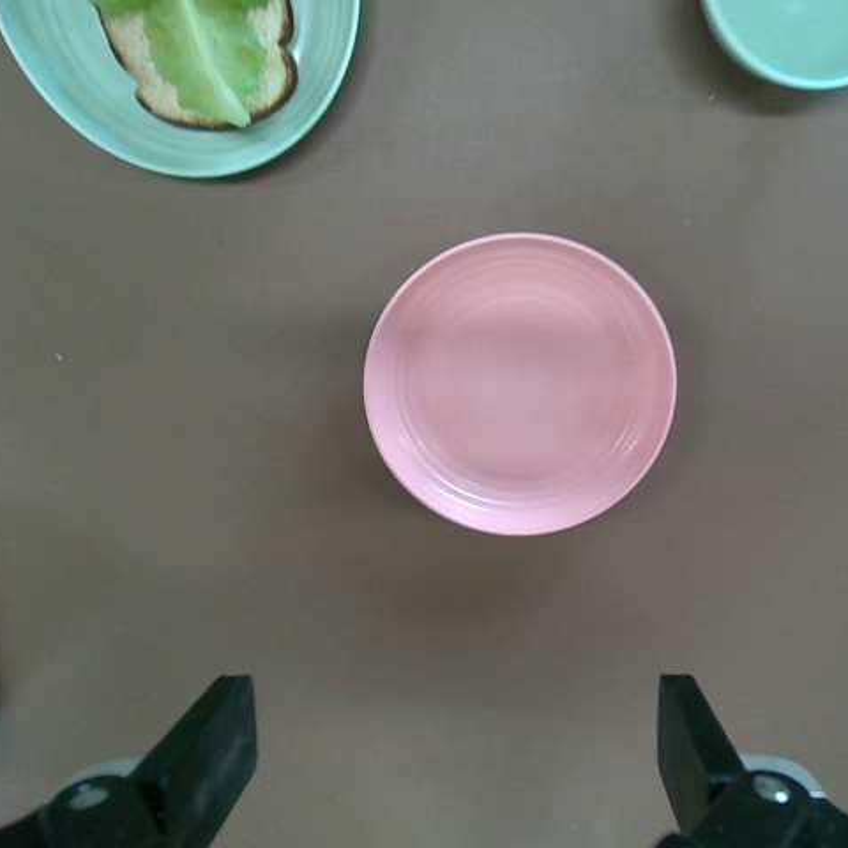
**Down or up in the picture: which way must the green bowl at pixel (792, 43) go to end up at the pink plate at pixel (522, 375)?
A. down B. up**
A

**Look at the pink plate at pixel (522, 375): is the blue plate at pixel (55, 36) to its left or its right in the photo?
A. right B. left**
B

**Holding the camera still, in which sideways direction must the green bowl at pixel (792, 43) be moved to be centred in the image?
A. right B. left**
B

